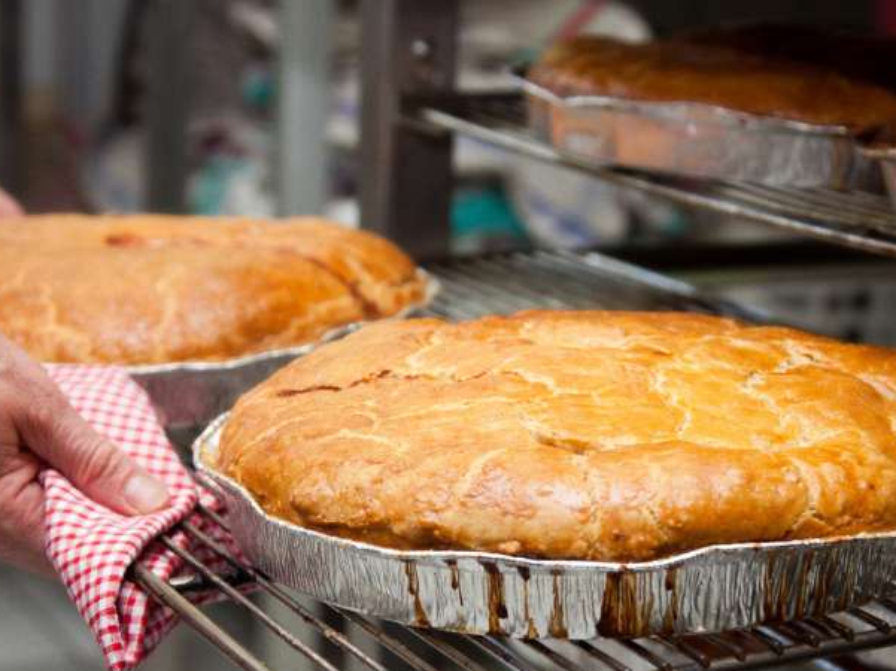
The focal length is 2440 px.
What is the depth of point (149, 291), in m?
1.218
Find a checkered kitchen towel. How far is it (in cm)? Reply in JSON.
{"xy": [120, 536], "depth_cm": 103.2}
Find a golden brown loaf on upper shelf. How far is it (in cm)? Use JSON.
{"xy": [166, 282], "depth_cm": 122.4}
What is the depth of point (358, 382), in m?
1.075
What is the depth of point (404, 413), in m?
1.028
